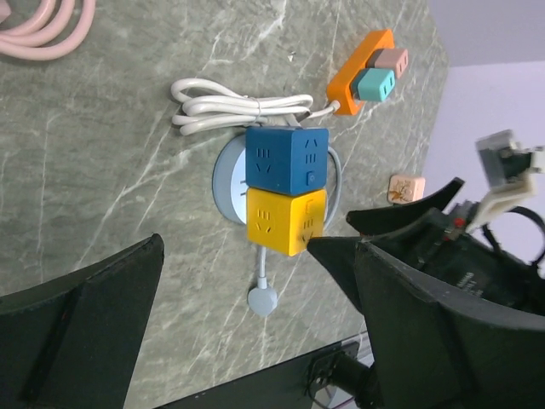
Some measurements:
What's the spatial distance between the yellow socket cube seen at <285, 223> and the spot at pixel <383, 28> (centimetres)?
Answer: approximately 42.7 cm
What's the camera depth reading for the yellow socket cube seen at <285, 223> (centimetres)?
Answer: approximately 31.5 cm
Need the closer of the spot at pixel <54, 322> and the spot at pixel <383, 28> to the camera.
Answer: the spot at pixel <54, 322>
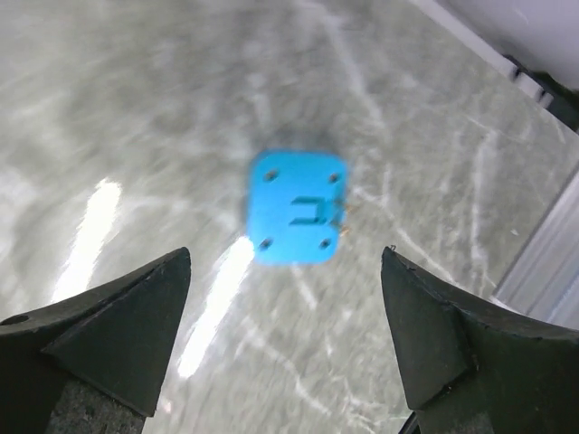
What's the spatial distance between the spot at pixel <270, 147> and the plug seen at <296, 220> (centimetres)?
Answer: approximately 4.3 cm
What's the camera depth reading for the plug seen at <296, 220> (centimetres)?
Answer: approximately 20.2 cm
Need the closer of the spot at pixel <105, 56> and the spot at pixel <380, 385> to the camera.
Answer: the spot at pixel <105, 56>
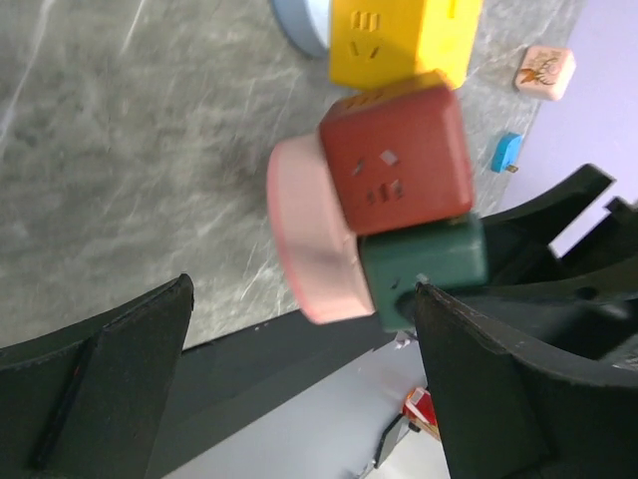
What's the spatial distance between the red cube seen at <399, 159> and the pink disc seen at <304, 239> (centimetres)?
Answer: approximately 5.4 cm
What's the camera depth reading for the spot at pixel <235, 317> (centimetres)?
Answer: approximately 30.8 cm
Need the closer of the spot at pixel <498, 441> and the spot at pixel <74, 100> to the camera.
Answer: the spot at pixel <498, 441>
